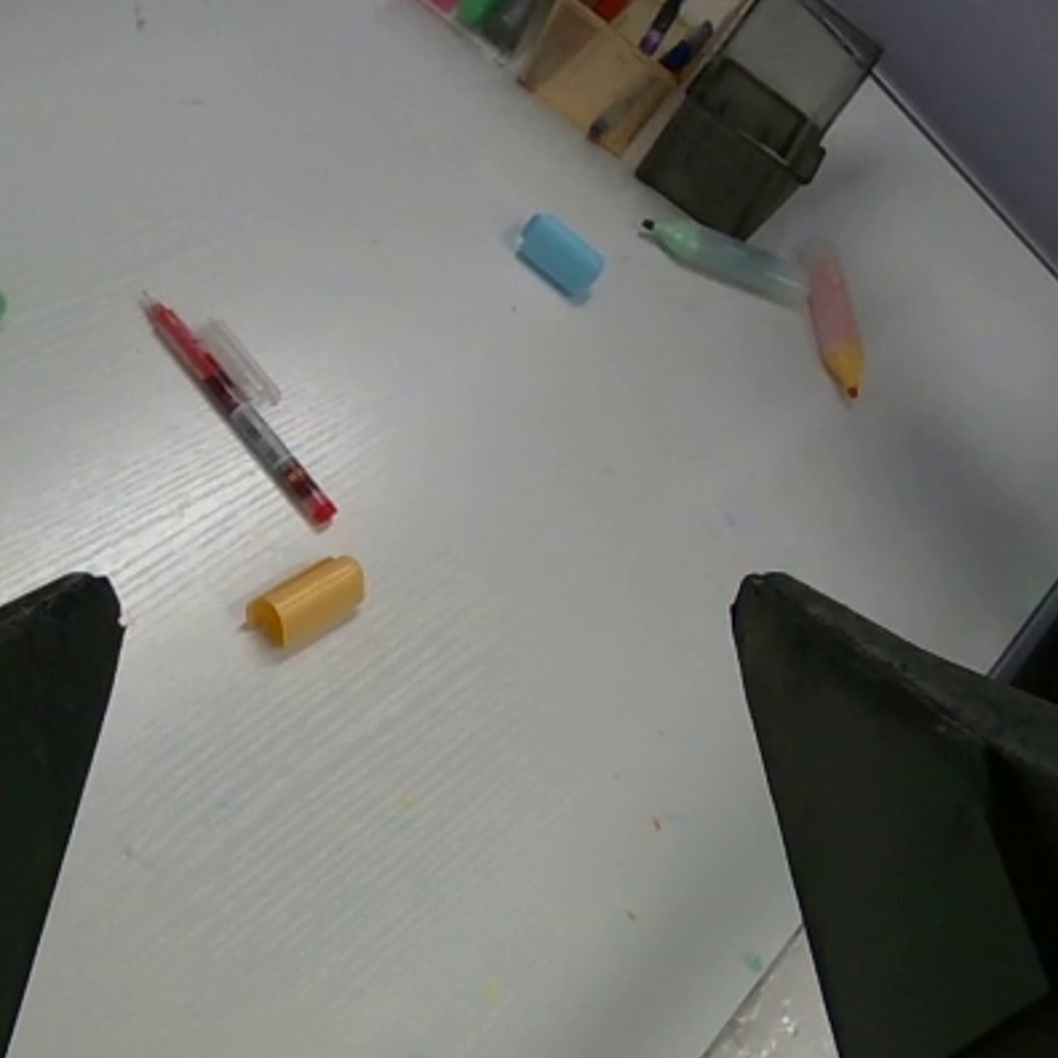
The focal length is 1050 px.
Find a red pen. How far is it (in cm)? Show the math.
Pixel: (185, 345)
Endpoints: (144, 296), (328, 522)
Apparent span = sqrt((328 - 144)^2 + (522 - 296)^2) = 291 px
True span: about 12.3 cm
Distance = focal length * true span / apparent span = 1050 * 12.3 / 291 = 44.4 cm
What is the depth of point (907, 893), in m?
0.095
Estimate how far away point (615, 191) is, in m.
0.568
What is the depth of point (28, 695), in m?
0.120
